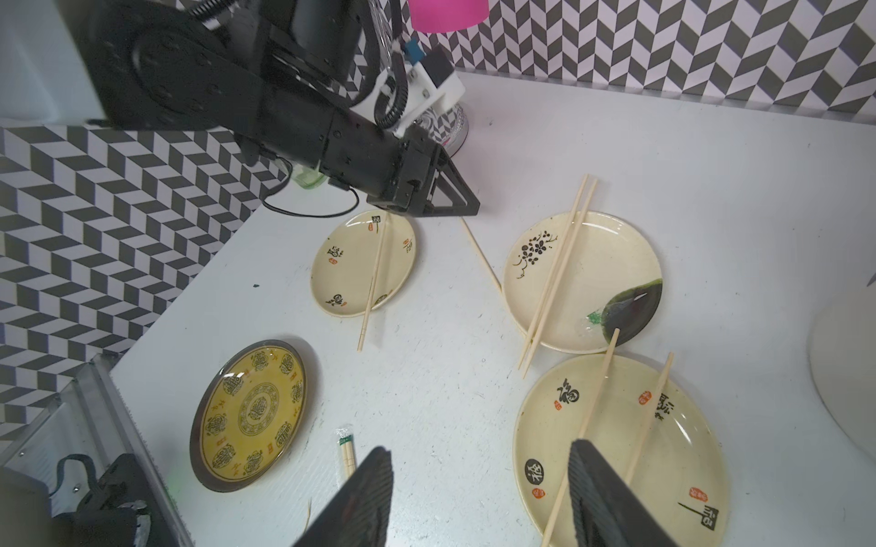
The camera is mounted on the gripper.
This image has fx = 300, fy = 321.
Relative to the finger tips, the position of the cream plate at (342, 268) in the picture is higher.
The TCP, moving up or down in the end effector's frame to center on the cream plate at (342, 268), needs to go 8.2 centimetres down.
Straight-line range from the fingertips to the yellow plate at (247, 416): 38.0 centimetres.
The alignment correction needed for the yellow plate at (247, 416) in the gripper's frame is 25.3 centimetres left and 20.6 centimetres down.
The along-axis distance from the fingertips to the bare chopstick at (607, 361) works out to 15.6 centimetres.
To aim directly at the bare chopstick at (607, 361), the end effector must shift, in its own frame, down.
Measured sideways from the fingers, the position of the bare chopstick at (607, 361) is 13.1 centimetres right.
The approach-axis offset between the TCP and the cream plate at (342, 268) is 32.2 centimetres.
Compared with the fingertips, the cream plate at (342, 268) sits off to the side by 16.3 centimetres left.
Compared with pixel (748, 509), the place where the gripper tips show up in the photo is higher.
